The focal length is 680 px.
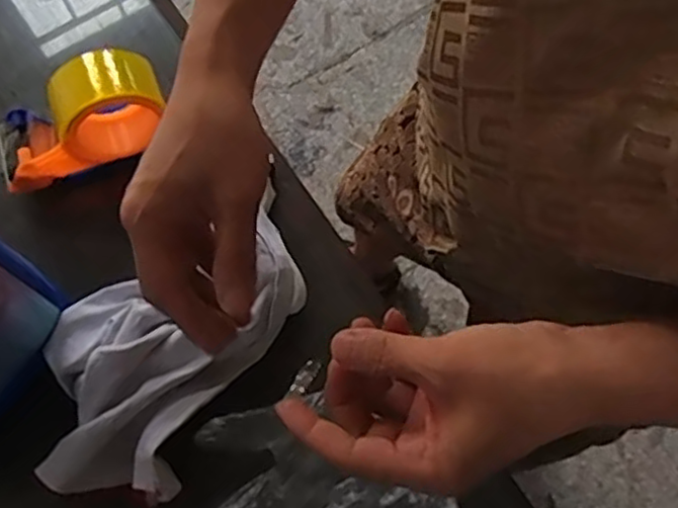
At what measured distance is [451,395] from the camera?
0.305m

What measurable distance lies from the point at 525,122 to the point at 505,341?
0.337ft

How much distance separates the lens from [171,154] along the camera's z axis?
0.326m

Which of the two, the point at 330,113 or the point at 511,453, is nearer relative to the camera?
the point at 511,453

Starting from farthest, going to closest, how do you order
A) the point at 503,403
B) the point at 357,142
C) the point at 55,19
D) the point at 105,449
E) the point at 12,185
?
the point at 357,142 → the point at 55,19 → the point at 12,185 → the point at 105,449 → the point at 503,403

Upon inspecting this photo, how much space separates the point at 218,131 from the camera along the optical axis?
326 millimetres

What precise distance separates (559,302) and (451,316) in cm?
93.9

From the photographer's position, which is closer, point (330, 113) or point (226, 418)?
point (226, 418)

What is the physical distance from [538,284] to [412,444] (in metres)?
0.167

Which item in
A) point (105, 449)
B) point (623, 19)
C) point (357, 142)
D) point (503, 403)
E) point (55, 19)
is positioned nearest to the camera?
point (623, 19)

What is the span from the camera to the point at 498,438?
303 millimetres

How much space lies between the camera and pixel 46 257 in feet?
1.958

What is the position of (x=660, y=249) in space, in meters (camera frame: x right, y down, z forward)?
(0.136, -0.002, 0.298)

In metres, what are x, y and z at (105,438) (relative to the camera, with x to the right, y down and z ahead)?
(-0.170, 0.134, 0.489)

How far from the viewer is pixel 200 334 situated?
357 mm

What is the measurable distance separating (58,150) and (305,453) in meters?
0.322

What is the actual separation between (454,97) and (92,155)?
1.179ft

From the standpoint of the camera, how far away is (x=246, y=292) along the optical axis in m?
0.339

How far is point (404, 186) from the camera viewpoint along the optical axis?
70.8cm

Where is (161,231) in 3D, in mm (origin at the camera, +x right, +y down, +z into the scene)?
(-87, -11, 328)

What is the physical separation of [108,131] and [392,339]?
15.08 inches

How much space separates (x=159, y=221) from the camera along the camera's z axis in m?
0.326
